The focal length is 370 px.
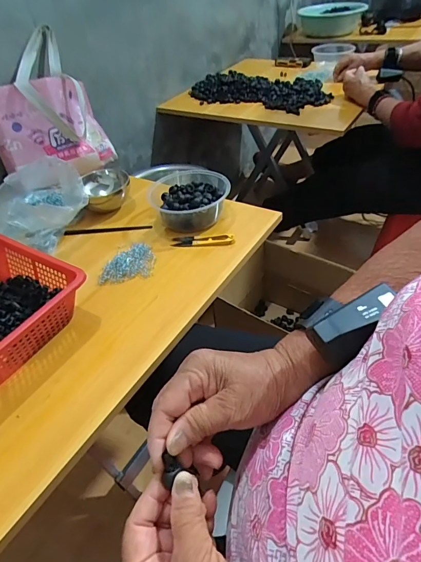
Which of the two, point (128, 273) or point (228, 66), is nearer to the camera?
point (128, 273)

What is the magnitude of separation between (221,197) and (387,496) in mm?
511

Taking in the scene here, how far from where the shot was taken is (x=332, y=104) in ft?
3.363

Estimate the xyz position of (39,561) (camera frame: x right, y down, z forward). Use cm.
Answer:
(-33.3, 54.4, 71.5)

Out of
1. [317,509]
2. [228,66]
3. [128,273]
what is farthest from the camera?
[228,66]

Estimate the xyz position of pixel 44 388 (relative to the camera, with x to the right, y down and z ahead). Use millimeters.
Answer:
(-199, 129, 440)

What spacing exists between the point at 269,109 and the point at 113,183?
0.545 metres

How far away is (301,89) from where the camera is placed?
1.088 meters

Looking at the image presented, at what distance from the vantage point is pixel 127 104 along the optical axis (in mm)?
1020

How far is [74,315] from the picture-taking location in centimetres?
51.8

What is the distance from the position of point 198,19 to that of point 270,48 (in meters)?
0.519

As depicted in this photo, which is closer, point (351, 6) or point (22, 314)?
point (22, 314)

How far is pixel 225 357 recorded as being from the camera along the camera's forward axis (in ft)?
0.952

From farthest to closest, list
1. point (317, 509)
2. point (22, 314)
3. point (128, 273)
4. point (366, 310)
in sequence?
point (128, 273), point (22, 314), point (366, 310), point (317, 509)

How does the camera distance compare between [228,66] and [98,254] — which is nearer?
[98,254]

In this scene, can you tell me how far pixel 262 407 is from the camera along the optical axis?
278 millimetres

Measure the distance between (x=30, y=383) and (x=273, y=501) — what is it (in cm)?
33.6

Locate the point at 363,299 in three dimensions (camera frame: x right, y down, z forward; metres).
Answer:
(0.111, 0.013, 0.266)

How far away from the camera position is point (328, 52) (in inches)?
48.71

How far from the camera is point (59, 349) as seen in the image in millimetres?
480

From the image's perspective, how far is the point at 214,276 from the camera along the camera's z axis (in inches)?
21.84

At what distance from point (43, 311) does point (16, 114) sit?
18.54 inches

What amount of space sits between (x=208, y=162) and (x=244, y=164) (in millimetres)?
182
